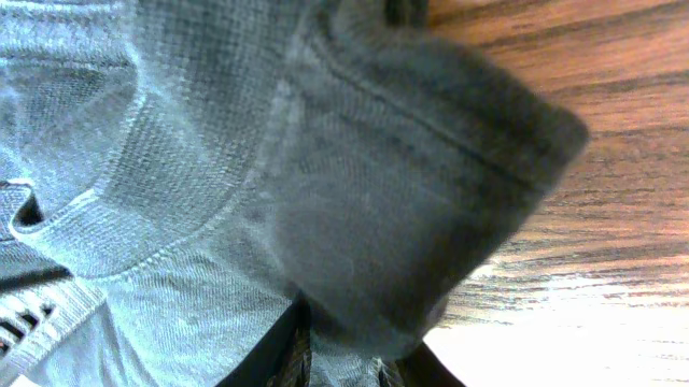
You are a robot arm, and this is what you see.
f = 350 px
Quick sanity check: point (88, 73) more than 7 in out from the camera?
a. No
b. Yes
a
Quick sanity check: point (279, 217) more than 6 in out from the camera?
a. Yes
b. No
b
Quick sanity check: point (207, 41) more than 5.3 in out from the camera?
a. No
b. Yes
a
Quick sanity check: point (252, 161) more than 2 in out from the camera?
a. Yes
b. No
a
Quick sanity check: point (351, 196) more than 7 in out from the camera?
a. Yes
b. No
b
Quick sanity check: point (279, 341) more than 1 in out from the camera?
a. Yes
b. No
a
